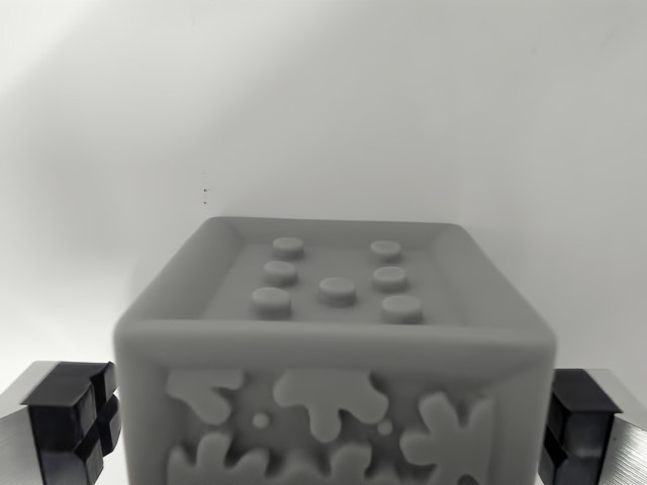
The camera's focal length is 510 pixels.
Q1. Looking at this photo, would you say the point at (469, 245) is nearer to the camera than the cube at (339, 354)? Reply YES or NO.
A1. NO

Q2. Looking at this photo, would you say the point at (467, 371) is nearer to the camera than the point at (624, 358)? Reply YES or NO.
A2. YES

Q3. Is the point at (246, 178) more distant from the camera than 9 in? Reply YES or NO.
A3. NO

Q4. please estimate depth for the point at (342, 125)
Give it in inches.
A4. About 4.1 in

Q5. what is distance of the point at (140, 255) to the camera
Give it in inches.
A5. About 4.4 in

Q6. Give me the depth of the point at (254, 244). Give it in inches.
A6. About 3.9 in

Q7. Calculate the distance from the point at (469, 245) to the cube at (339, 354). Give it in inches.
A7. About 1.8 in

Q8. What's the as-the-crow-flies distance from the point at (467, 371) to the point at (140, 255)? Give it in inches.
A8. About 3.0 in

